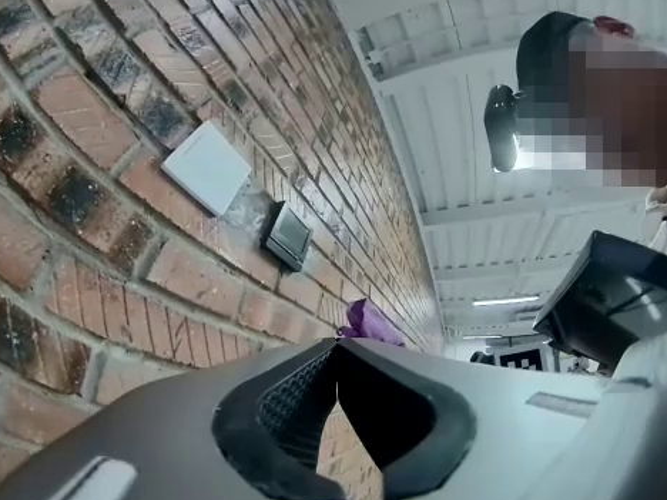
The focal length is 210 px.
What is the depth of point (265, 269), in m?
0.305
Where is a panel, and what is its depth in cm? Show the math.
Location: (291, 235)
Edge pixels: (277, 259), (294, 213)
Size in pixels = √((294 - 277)² + (259 - 213)²) = 49 px
Real size ≈ 8.1 cm
Distance = focal length × real size / size in pixels = 210 × 8.1 / 49 = 34.7 cm
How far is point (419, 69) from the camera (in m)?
1.062
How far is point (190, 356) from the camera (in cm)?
18.6
